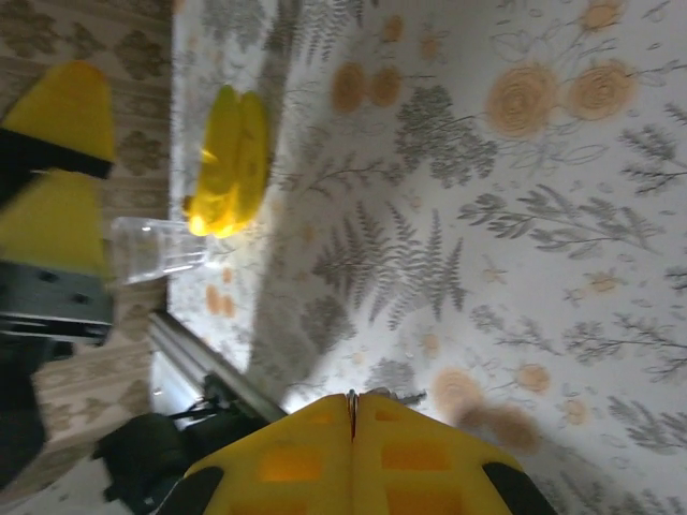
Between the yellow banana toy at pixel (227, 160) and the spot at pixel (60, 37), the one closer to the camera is the yellow banana toy at pixel (227, 160).
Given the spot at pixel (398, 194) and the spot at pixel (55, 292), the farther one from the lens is the spot at pixel (398, 194).
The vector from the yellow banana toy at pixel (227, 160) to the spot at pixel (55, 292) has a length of 25.2 centimeters.
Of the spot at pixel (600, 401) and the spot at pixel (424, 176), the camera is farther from the spot at pixel (424, 176).
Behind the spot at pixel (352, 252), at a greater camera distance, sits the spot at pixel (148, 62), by 27.6 centimeters.
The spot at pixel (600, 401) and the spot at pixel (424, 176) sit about 17.2 centimeters from each other.
